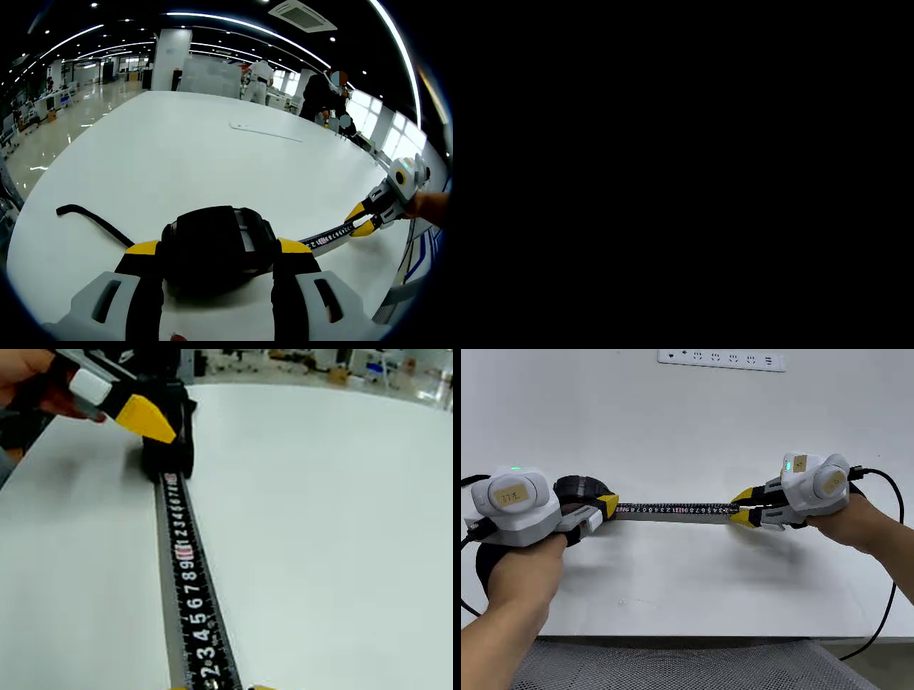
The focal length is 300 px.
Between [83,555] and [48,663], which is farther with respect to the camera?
[83,555]

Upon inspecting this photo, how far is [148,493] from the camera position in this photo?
26.7 centimetres

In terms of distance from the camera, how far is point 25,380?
0.221m

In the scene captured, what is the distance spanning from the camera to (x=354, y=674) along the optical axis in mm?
134

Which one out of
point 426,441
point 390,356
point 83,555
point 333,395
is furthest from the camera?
point 390,356

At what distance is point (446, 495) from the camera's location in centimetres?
27.8

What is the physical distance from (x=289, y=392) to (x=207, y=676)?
0.578 m

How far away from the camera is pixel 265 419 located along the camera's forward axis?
426mm

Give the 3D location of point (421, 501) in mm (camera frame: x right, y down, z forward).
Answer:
(200, -22, 265)

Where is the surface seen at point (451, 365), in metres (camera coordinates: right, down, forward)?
(3.978, -2.802, 3.738)

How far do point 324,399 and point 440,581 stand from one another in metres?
0.458

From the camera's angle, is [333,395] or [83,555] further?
[333,395]

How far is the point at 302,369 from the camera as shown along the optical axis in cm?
426.9

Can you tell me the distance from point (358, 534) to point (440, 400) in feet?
17.263

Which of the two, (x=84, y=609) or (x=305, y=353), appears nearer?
(x=84, y=609)

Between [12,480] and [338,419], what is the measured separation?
472 millimetres

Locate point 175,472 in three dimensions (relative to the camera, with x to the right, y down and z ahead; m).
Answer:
(-0.046, -0.043, 0.271)

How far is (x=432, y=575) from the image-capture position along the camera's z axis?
0.615 feet

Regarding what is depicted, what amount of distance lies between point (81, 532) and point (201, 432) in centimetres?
21.9

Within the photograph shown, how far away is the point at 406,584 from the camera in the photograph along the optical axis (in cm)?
18.0

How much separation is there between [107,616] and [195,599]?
0.179ft

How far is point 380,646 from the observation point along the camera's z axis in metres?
0.146

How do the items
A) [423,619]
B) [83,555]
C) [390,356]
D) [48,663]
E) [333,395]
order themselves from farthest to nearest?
1. [390,356]
2. [333,395]
3. [83,555]
4. [423,619]
5. [48,663]
